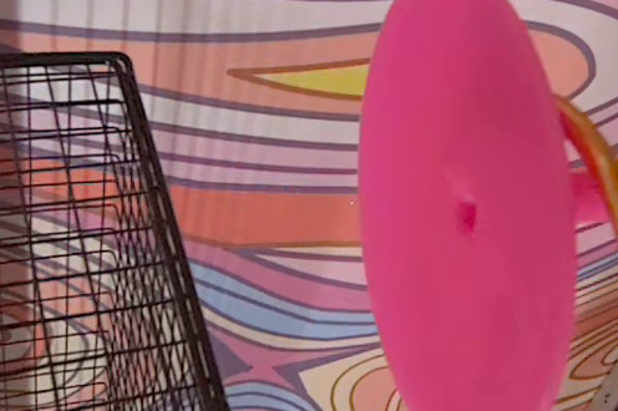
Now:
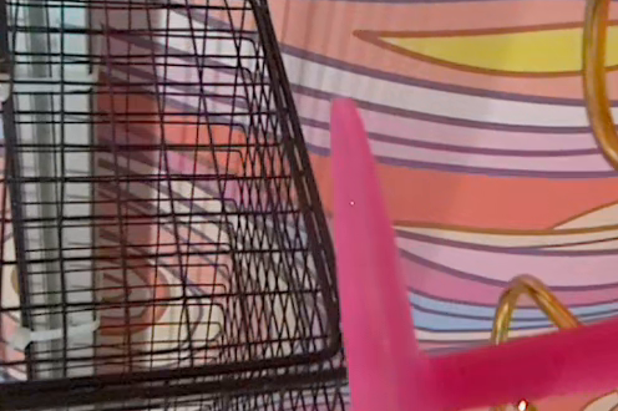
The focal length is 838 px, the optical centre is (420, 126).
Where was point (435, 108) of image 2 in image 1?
[314, 136]
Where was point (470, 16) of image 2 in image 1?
[344, 49]
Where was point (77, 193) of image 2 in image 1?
out of view
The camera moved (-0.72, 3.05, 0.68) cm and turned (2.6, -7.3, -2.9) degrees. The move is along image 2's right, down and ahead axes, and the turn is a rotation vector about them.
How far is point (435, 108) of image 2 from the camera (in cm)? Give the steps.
Match in image 1: (314, 136)
Lens distortion: small
Without the rotation = (314, 136) rotated by (-2.6, 7.3, 2.9) degrees = (420, 171)
Disparity in y = 171 - 108 = 63 px
Pixels from centre = 171 - 126 = 45 px
Depth = (focal length * move down - pixels from centre * move ahead) / disparity = (838 * 3.05 - 45 * 0.68) / 63 = (2555.9 - 30.6) / 63 = 2525.3 / 63 = 40.1 cm
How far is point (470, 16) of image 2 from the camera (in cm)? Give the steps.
Match in image 1: (344, 49)
Lens distortion: small, but non-square pixels can throw off triangulation
Depth by eye ~ 38.0 cm
